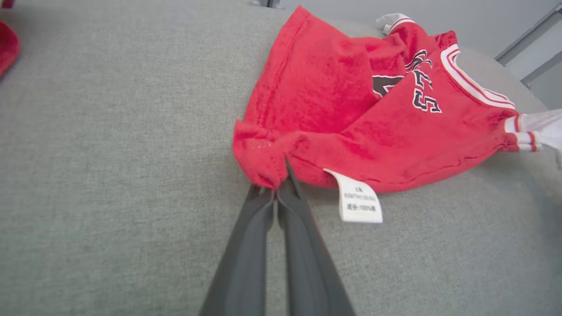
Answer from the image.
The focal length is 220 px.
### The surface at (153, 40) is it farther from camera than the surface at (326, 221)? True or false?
true

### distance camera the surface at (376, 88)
24.1cm

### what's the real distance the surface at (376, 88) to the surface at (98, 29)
29.8cm

